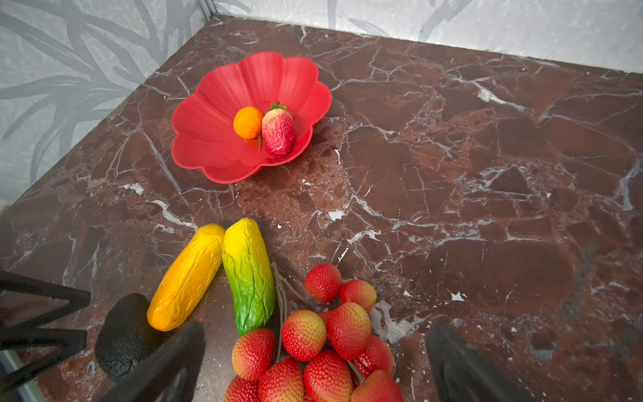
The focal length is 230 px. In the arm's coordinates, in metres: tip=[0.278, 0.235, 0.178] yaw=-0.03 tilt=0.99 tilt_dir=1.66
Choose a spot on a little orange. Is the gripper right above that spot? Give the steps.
Little orange: pixel (248, 116)
Going straight down, the gripper lands at: (333, 335)
Error right in the picture ≈ -0.117 m
Error up in the picture ≈ 0.277 m
Picture right, in the arm's axes = (cos(yaw), sin(yaw)) = (cos(-0.03), sin(-0.03)) = (1.000, -0.030)
Picture up, in the arm's axes = (-sin(yaw), cos(yaw)) = (0.030, 1.000)
Move = error right · picture right + error up · picture up = -0.117 · (1.000, -0.030) + 0.277 · (0.030, 1.000) = (-0.109, 0.281) m
Target = tip + move = (0.278, 0.235) + (-0.109, 0.281) = (0.169, 0.516) m
Distance to move = √((-0.109)² + 0.281²) = 0.301 m
Lined up (within 0.02 m)? 0.301 ≥ 0.02, so no
